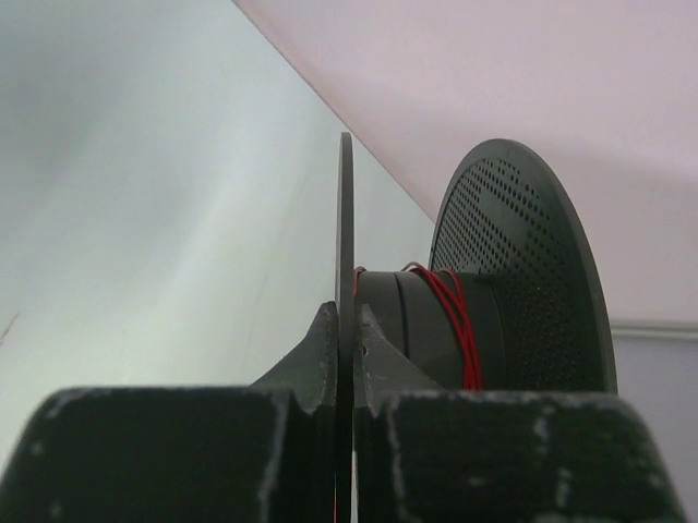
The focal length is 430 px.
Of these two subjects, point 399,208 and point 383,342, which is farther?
point 399,208

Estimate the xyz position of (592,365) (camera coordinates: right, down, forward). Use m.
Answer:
(0.069, 0.032, 0.119)

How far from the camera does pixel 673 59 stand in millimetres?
389

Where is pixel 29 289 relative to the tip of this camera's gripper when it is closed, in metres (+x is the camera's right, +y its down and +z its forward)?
(-0.233, 0.008, 0.155)

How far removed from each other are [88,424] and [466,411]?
0.096 ft

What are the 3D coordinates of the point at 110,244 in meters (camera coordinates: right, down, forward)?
(-0.199, -0.009, 0.346)

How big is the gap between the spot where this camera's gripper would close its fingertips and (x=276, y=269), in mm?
335

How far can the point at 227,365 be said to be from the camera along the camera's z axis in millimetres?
422

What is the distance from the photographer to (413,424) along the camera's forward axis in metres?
0.032

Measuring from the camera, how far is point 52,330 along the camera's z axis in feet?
1.027

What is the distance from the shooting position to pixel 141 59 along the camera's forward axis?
0.373 metres

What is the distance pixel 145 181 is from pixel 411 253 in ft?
1.376

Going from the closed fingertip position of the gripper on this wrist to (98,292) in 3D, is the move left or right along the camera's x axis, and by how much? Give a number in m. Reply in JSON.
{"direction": "left", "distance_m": 0.202}

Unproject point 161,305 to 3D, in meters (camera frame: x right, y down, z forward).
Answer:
(-0.169, 0.045, 0.375)

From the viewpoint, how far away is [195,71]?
41.2 cm

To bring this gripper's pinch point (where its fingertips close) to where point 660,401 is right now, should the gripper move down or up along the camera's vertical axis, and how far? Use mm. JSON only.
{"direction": "down", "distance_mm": 258}

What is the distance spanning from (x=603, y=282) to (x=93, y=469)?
2.896 ft

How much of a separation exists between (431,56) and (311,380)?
45.9 cm

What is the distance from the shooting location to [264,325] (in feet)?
1.503

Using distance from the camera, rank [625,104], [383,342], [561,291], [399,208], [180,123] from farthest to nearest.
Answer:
[399,208]
[625,104]
[180,123]
[561,291]
[383,342]

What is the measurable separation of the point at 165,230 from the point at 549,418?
0.396 m

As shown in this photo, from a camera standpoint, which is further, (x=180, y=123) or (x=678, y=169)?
(x=678, y=169)

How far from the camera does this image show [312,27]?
0.481 metres

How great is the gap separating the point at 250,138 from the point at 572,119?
36.0 cm

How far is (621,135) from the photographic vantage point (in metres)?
0.476

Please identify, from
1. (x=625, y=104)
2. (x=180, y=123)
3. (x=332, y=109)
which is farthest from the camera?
(x=332, y=109)
